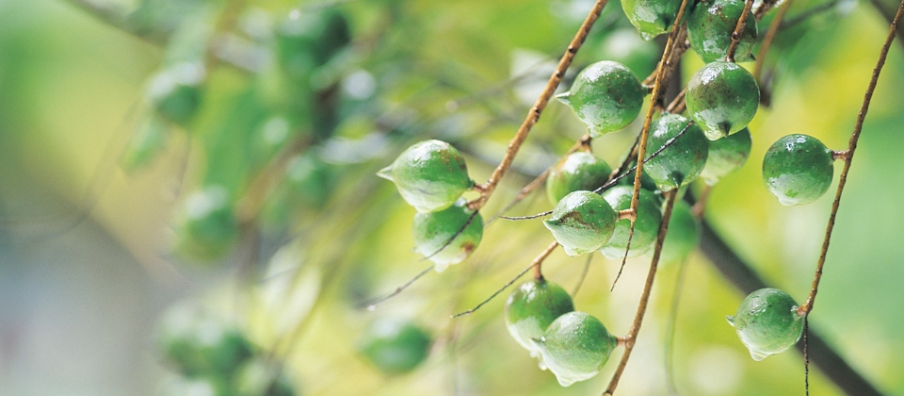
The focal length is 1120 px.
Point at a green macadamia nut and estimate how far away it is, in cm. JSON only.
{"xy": [429, 175], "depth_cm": 41.3}
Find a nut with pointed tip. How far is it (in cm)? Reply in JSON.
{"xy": [605, 97], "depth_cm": 39.8}
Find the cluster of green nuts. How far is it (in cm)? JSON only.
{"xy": [438, 201], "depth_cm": 41.9}
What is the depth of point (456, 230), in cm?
43.5
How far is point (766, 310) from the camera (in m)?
0.393
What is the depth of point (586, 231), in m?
0.374
